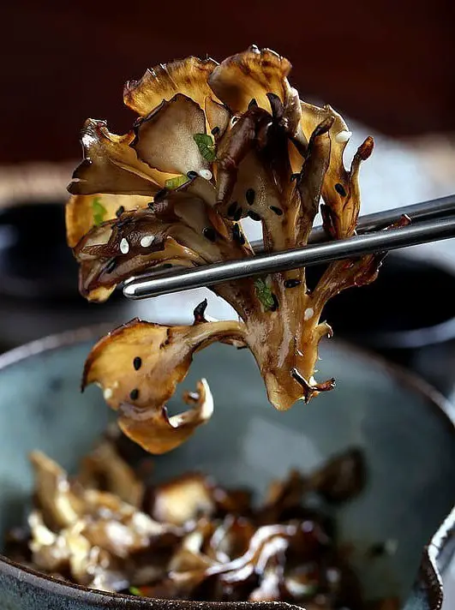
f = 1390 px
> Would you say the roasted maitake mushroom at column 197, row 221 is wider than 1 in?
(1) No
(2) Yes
(2)
